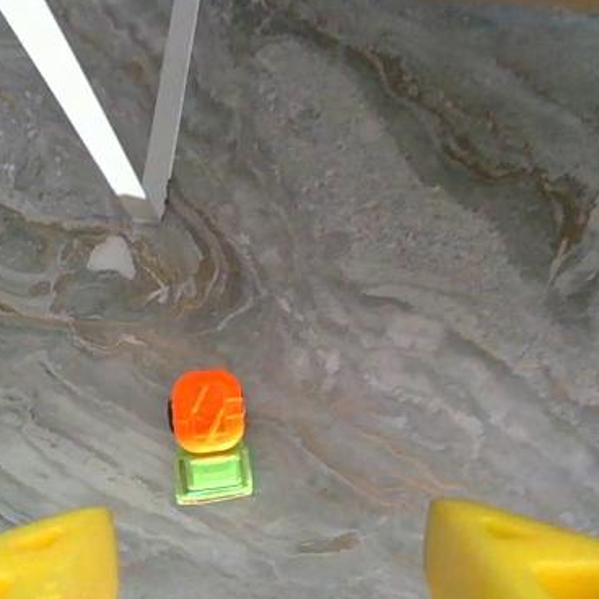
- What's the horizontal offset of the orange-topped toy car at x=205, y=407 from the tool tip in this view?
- Left: 2.1 centimetres
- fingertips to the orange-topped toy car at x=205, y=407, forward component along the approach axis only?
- 11.7 centimetres
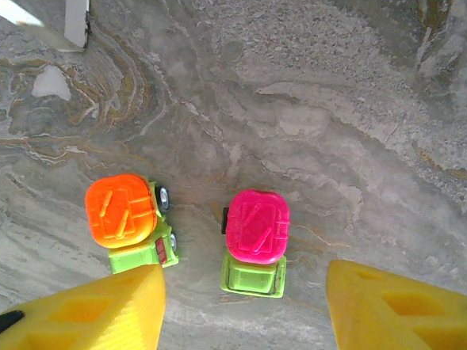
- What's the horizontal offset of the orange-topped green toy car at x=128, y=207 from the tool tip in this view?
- Left: 4.7 centimetres
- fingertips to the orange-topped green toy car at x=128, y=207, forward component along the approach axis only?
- 3.4 centimetres
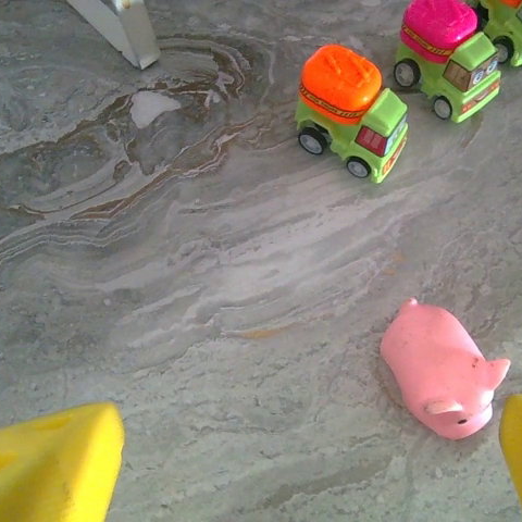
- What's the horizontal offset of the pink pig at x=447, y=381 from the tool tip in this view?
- Right: 4.5 centimetres
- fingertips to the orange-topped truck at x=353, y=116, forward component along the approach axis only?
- 10.4 centimetres
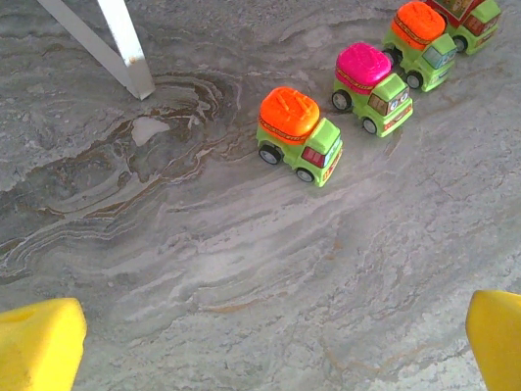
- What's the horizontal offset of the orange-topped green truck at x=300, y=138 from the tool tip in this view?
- Right: 1.4 centimetres
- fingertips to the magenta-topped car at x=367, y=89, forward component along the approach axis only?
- 14.9 centimetres
